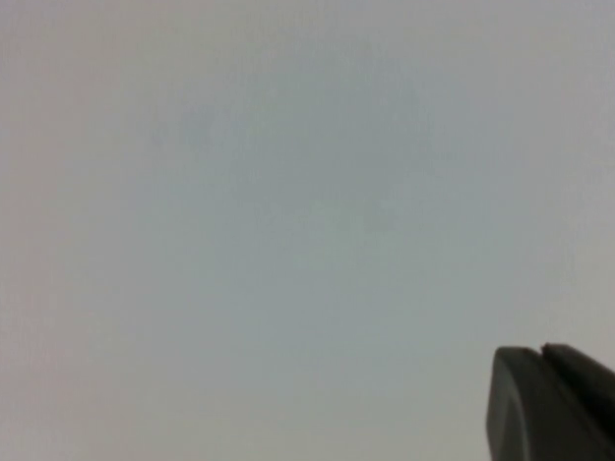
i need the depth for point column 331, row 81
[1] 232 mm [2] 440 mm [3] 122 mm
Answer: 2
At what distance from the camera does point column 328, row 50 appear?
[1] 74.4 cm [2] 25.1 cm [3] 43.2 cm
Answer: 3
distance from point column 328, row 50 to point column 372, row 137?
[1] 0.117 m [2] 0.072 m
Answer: 2
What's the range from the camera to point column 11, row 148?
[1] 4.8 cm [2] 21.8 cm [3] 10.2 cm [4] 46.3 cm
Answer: 4
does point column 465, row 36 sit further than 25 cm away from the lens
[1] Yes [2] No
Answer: 1
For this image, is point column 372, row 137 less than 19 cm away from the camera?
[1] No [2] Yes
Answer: 1
